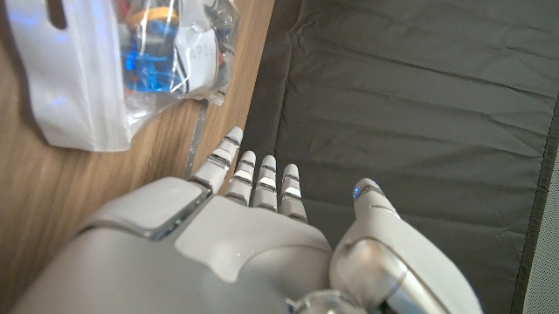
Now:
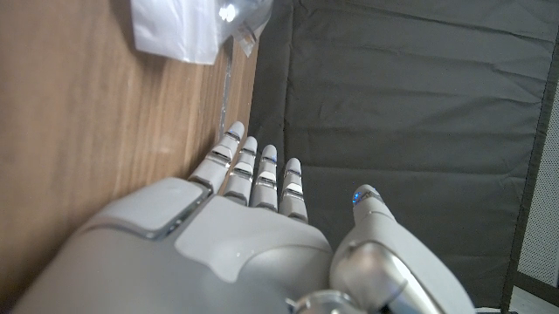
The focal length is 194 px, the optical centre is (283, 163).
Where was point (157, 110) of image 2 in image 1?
[83, 179]
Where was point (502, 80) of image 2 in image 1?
[499, 131]
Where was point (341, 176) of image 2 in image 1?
[327, 211]
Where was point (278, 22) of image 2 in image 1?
[276, 60]
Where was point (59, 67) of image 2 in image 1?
out of view
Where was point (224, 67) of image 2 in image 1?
[195, 115]
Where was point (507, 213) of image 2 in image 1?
[505, 270]
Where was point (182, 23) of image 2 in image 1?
[90, 127]
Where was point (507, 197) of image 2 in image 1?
[506, 253]
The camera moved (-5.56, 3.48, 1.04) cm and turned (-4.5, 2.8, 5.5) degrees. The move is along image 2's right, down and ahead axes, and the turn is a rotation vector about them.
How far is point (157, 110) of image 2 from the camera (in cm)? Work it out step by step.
In image 1: (83, 179)
Lens distortion: small
Without the rotation = (83, 179) rotated by (4.5, -2.8, -5.5) degrees = (66, 185)
Disparity in x = 66 − 157 = -91 px
Pixels from centre = 66 − 283 = -217 px
Depth = (focal length × move right − pixels from centre × move ahead) / disparity = (194 × (-5.56) − (-217) × 1.04) / (-91) = (-1078.64 − (-225.68)) / (-91) = -852.96 / (-91) = 9.4 cm
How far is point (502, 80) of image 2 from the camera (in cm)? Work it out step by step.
In image 1: (499, 131)
Lens distortion: small, but non-square pixels can throw off triangulation
Depth ≈ 54.7 cm
